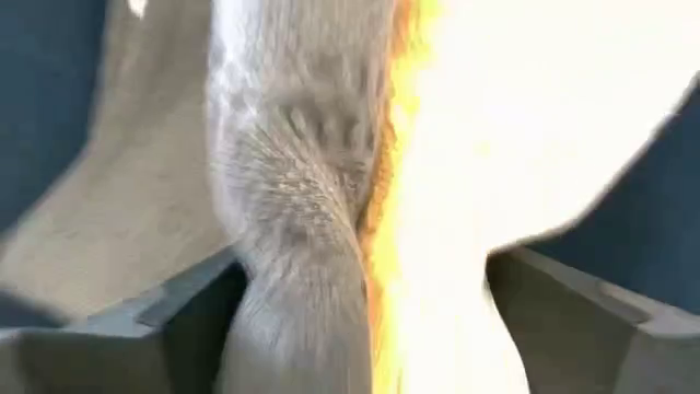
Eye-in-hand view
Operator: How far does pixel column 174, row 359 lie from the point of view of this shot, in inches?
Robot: 2.5
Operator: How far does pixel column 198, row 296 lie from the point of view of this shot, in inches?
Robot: 2.8
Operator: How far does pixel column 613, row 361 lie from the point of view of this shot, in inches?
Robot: 2.5
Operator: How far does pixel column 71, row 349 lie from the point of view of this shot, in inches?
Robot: 1.7
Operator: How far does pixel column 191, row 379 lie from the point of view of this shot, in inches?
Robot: 2.7
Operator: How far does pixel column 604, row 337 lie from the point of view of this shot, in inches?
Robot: 2.5
